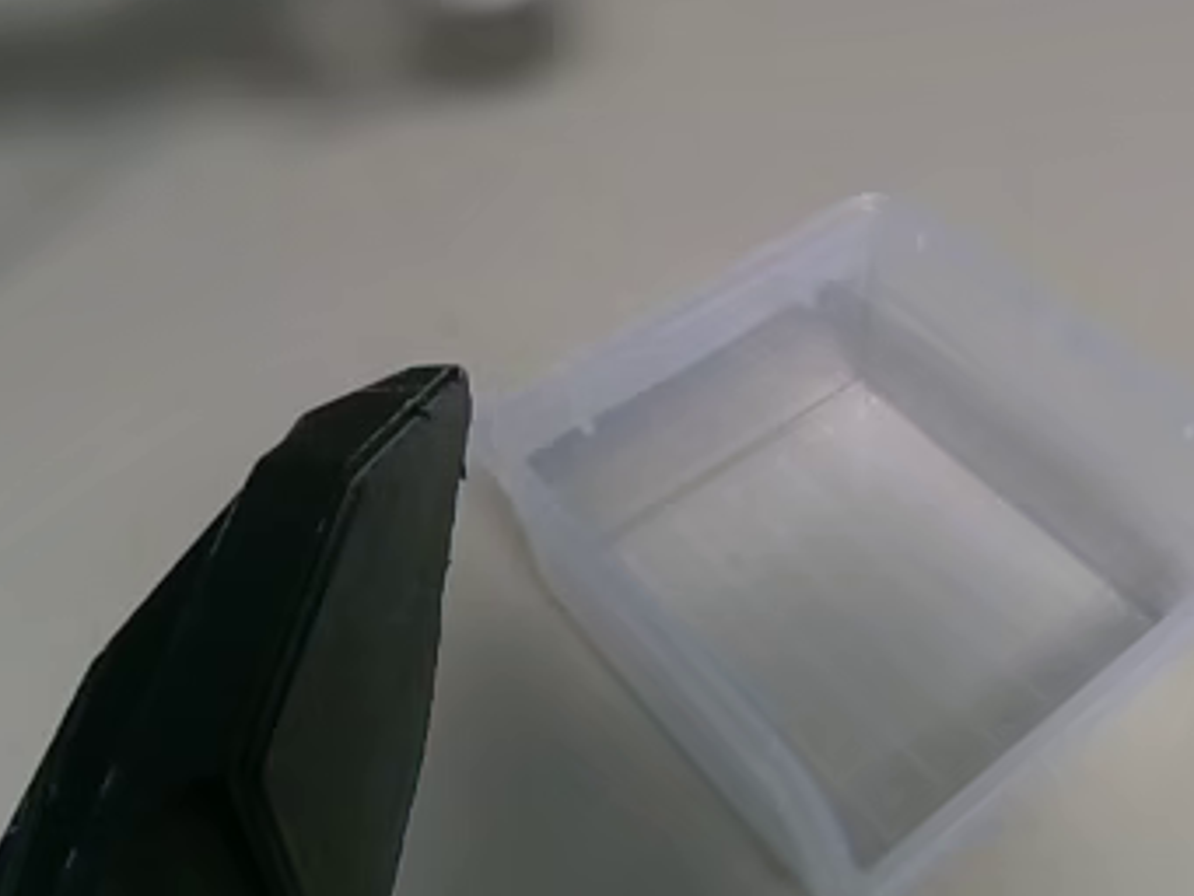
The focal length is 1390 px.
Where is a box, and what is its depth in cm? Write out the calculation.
Location: (866, 551)
Endpoints: (638, 702), (1076, 315)
Apparent size = √((1076 - 638)² + (702 - 315)²) = 584 px
Actual size ≈ 12.3 cm
Distance from the camera = focal length · actual size / apparent size = 1390 · 12.3 / 584 = 29.3 cm
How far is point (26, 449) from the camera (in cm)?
31.0
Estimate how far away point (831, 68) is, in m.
0.41
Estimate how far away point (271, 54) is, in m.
0.43
